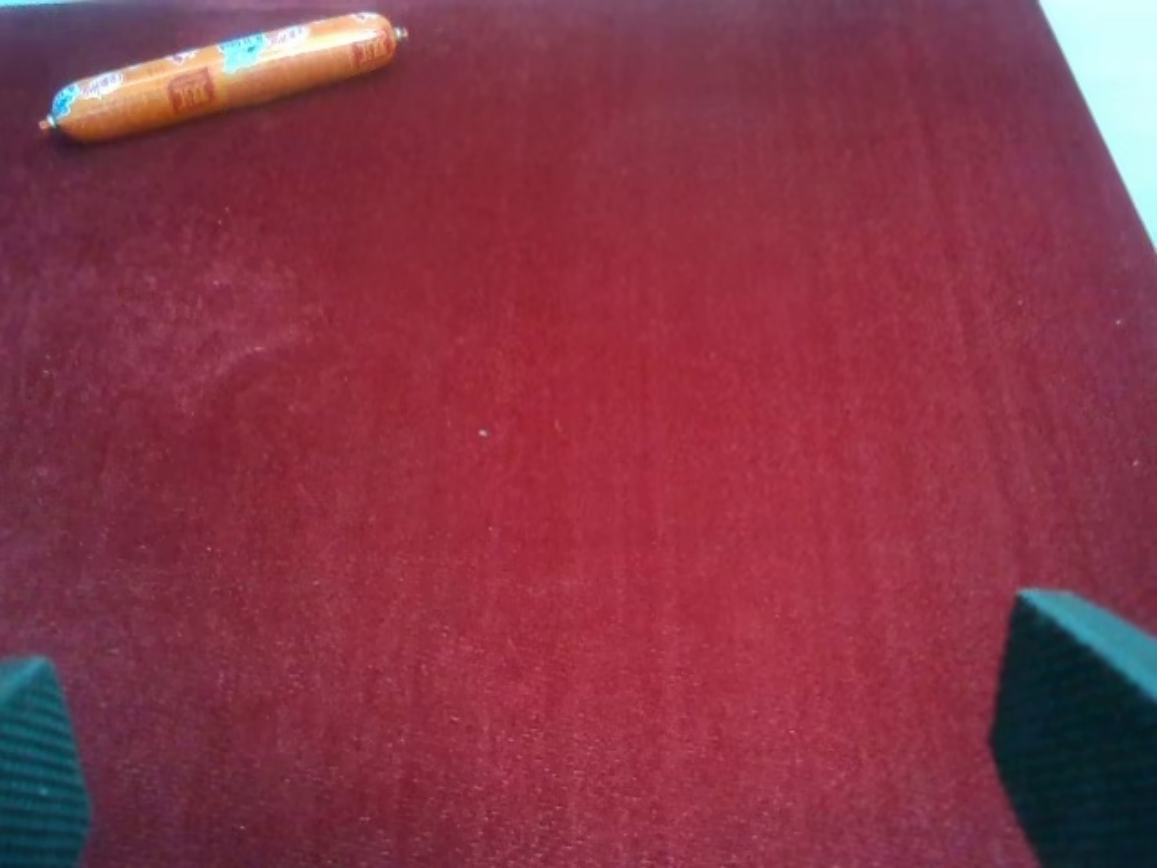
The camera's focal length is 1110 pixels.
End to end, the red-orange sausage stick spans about 0.182 meters.
